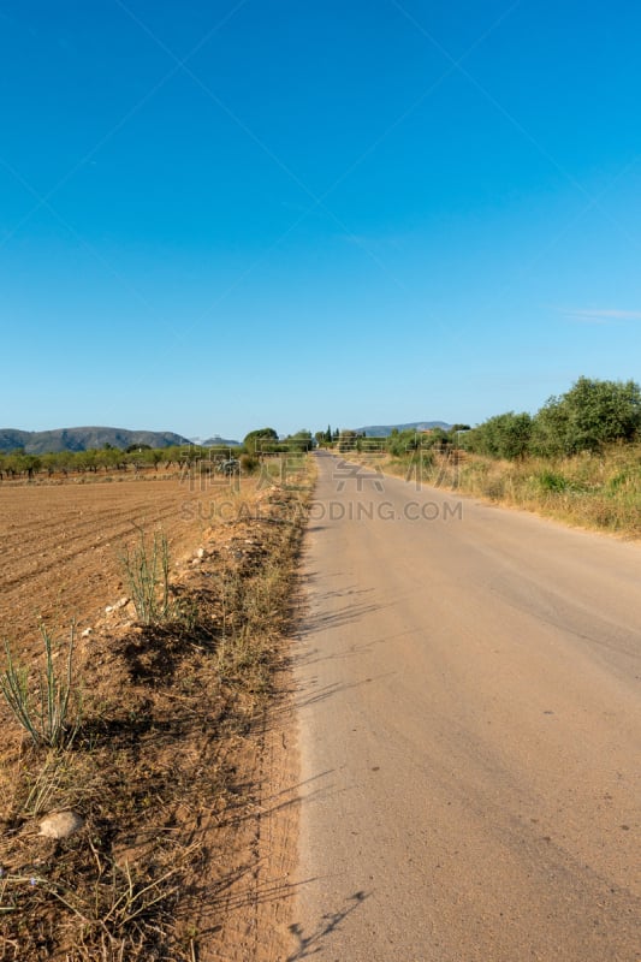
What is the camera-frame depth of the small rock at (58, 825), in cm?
239.5
